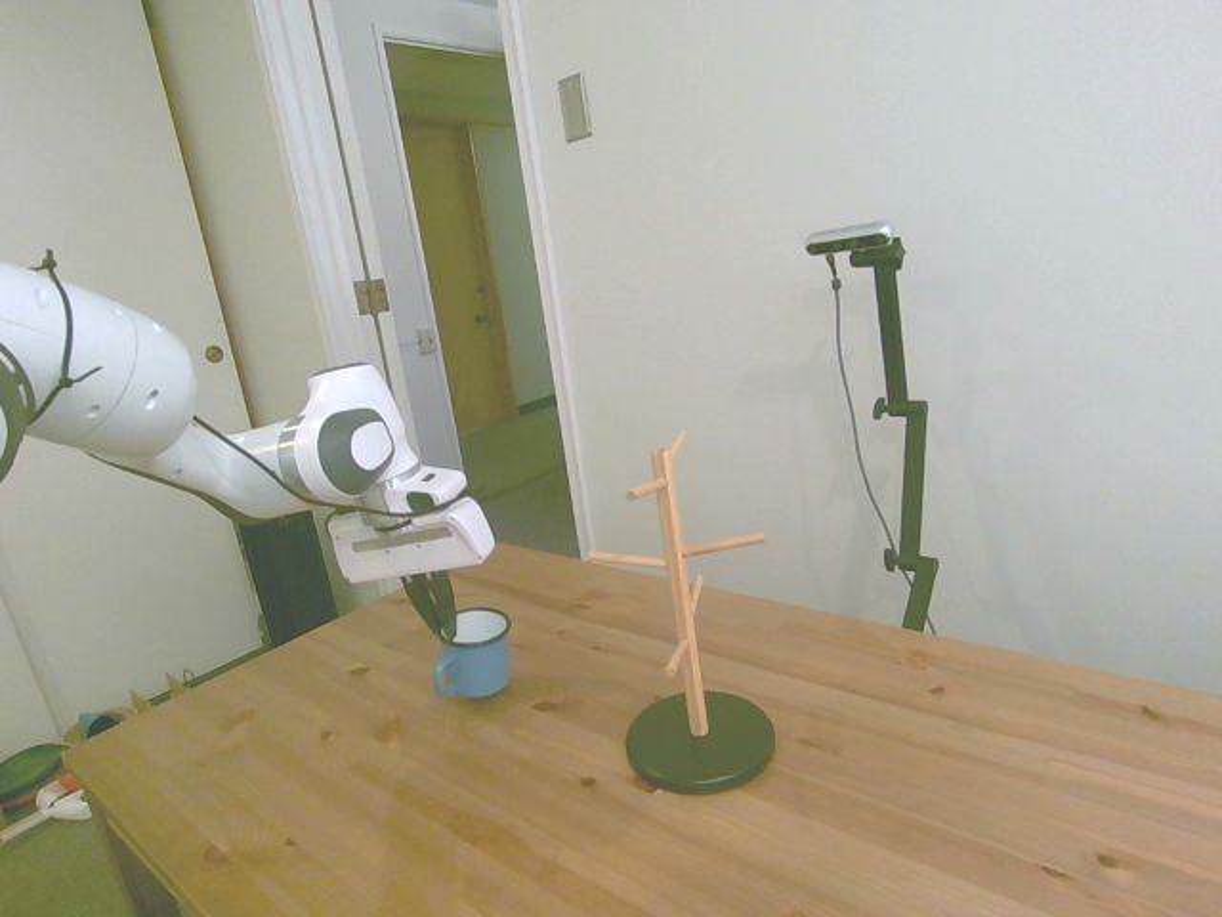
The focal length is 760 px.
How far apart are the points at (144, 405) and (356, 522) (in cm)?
37.3
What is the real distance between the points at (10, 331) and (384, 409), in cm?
39.1
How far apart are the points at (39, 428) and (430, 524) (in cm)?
40.7
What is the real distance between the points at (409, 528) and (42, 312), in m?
0.448
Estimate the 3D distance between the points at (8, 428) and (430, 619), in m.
0.563
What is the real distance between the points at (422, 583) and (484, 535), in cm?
11.2
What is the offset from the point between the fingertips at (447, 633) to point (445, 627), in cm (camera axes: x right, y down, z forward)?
0.1, -1.1, -1.7
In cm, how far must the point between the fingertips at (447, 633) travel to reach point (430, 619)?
3.0
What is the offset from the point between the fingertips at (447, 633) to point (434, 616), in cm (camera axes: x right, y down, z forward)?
-1.3, -2.4, -1.6
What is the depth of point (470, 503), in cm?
86.1
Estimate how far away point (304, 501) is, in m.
0.754
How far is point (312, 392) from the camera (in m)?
0.790
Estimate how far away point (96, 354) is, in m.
0.498
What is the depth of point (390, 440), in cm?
80.3
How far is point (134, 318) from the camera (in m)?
0.539
